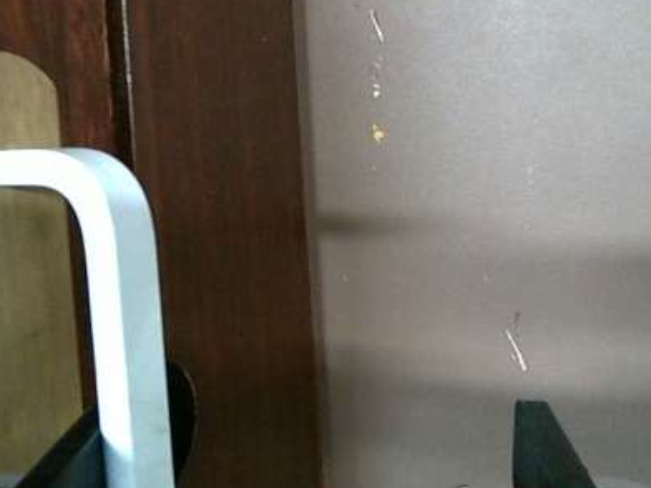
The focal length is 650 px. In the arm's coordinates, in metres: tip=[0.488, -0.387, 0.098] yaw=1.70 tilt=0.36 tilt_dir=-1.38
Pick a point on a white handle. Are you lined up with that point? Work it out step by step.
White handle: at (98, 185)
Spot straight below the gripper: (435, 294)
Gap right in the picture ≈ -0.028 m
Gap up in the picture ≈ 0.064 m
Picture right, in the arm's axes = (cos(yaw), sin(yaw)) = (cos(1.70), sin(1.70)) = (-0.129, 0.992)
Picture up, in the arm's axes = (-sin(yaw), cos(yaw)) = (-0.992, -0.129)
Move = gap right * picture right + gap up * picture up = -0.028 * (-0.129, 0.992) + 0.064 * (-0.992, -0.129) = (-0.060, -0.036) m
Goal = tip + move = (0.488, -0.387) + (-0.060, -0.036) = (0.428, -0.423) m
Distance to move = sqrt((-0.060)^2 + (-0.036)^2) = 0.070 m
Lined up (within 0.02 m)? 0.070 >= 0.02, so no
